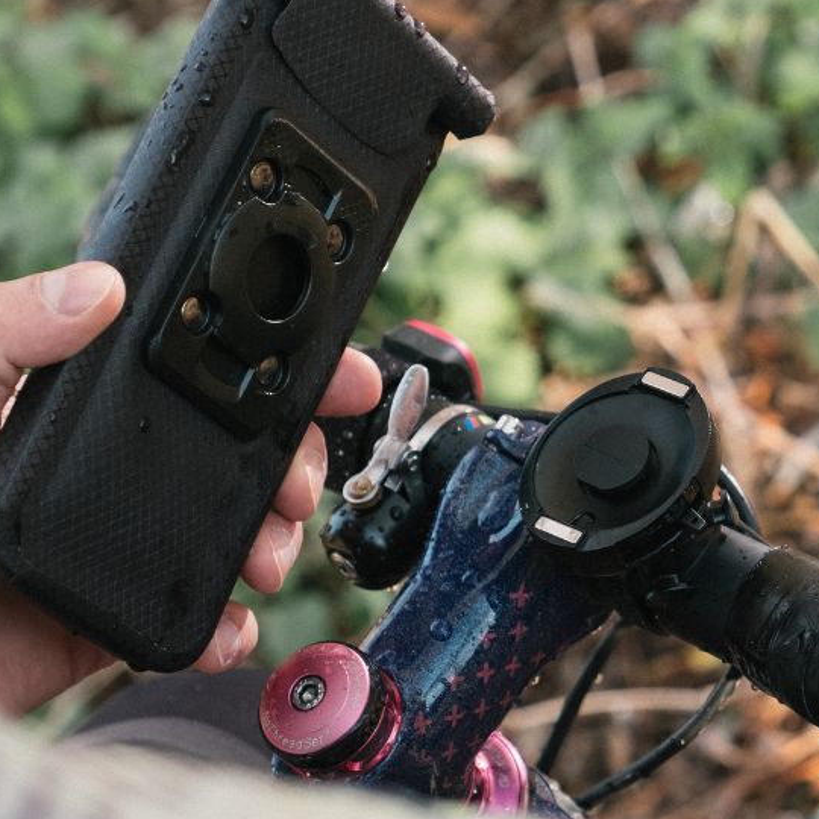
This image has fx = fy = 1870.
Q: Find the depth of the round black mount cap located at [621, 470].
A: approx. 16.6 inches
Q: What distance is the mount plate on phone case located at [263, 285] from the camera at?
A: approx. 18.0 inches
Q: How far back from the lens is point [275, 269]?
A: approx. 18.1 inches
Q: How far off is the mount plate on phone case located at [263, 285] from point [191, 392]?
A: approx. 1.3 inches
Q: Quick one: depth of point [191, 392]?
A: approx. 18.2 inches
